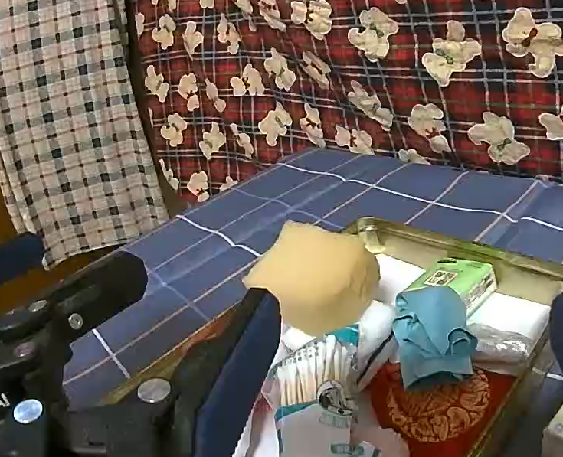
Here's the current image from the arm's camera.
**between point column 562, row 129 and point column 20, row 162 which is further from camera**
Point column 20, row 162

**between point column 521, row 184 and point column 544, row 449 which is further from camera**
Point column 521, row 184

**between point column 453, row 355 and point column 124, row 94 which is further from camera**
Point column 124, row 94

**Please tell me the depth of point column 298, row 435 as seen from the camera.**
8.0in

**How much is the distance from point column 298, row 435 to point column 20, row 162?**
39.4in

